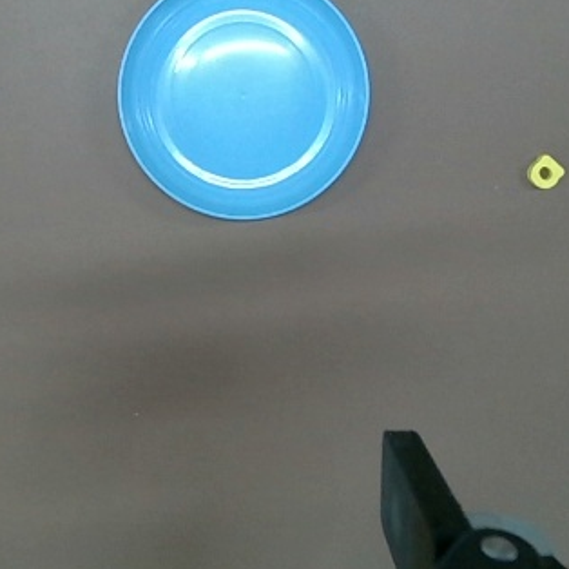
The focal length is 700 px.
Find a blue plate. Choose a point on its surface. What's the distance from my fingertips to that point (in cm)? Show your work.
Where the fingertips would meet: at (177, 447), depth: about 16.4 cm
Blue plate: at (241, 75), depth: about 56.9 cm
Forward = object depth - fingertip depth = 56.9 - 16.4 = 40.5 cm
Right of the fingertips: about 2.7 cm
Down from the fingertips: about -14.8 cm
Distance = sqrt(forward^2 + right^2 + down^2) = sqrt(40.5^2 + 2.7^2 + (-14.8)^2) = 43.2 cm
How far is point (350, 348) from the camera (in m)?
0.600
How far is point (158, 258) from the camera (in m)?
0.589
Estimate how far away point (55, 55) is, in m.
0.570
